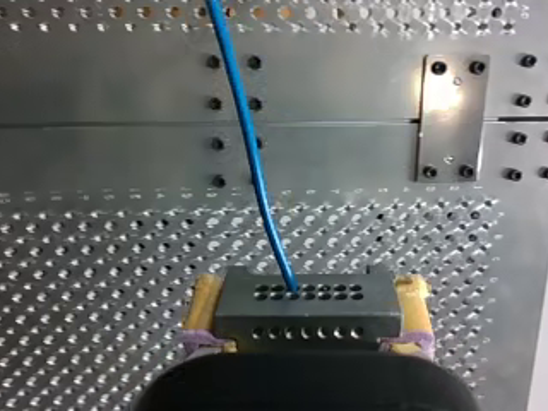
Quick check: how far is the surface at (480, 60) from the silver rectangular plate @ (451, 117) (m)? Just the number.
0.046
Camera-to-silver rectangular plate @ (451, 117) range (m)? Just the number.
0.402
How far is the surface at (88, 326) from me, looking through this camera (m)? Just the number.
0.449
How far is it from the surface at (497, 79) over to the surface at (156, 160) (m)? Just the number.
0.274
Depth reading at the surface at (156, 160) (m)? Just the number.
0.410
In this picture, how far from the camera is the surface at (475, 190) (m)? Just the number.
0.422
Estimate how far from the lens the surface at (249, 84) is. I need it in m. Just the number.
0.396
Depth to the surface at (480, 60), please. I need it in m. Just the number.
0.390
